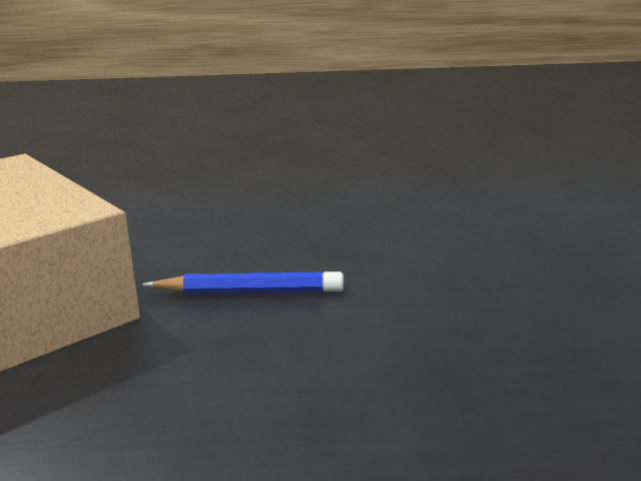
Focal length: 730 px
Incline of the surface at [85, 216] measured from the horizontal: 2 degrees
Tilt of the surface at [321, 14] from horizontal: 90 degrees
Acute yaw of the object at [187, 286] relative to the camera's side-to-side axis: 0 degrees
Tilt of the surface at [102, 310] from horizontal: 90 degrees
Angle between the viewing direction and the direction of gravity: 66 degrees
